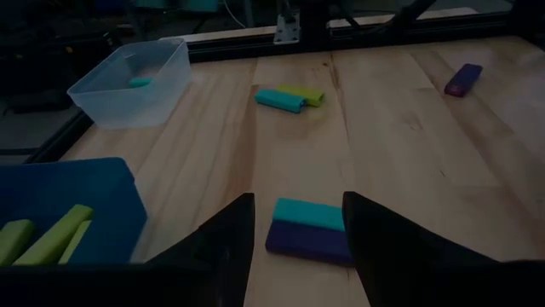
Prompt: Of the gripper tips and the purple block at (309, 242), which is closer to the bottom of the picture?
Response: the purple block at (309, 242)

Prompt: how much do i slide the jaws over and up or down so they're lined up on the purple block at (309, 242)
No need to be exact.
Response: right: 2cm, then down: 9cm

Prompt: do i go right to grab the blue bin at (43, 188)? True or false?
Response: false

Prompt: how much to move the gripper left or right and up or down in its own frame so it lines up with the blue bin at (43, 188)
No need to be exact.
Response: left: 24cm, then down: 7cm

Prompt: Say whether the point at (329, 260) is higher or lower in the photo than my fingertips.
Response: lower

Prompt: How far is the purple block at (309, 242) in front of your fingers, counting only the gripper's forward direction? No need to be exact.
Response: 9cm

